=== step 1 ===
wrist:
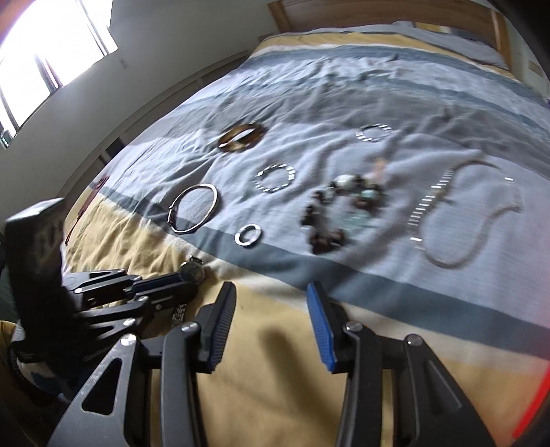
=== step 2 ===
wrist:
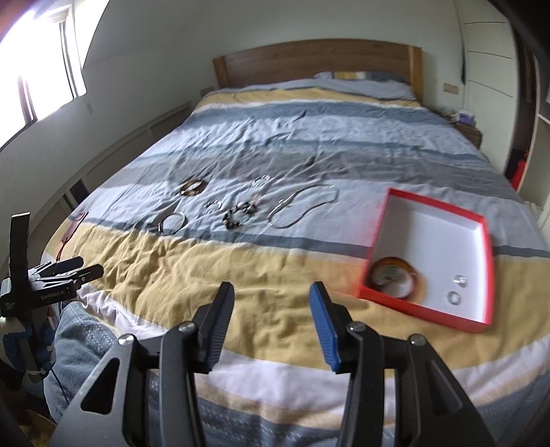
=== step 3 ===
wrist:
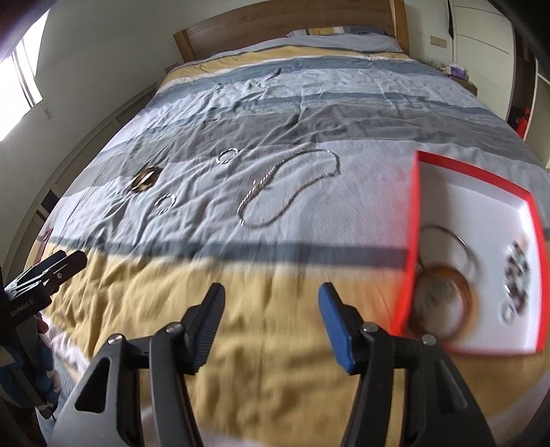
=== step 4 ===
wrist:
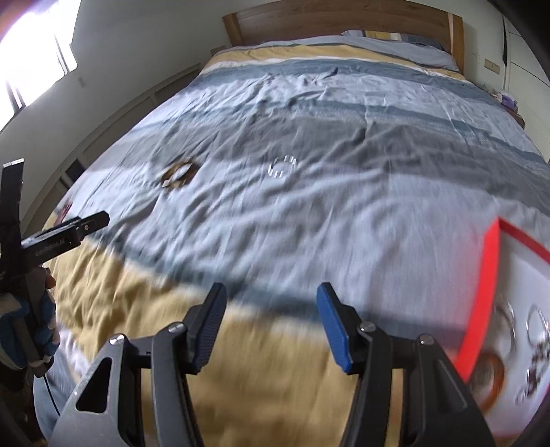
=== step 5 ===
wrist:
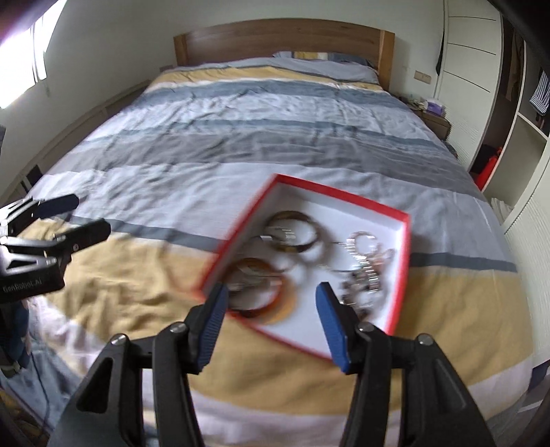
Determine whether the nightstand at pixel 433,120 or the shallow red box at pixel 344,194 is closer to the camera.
shallow red box
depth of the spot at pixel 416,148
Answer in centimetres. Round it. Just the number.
46
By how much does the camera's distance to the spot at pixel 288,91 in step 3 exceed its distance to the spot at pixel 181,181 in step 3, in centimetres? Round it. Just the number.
17
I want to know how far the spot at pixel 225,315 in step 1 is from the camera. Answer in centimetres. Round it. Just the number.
9
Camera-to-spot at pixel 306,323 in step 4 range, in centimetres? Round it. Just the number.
16
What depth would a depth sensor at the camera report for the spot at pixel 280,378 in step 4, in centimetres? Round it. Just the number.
14
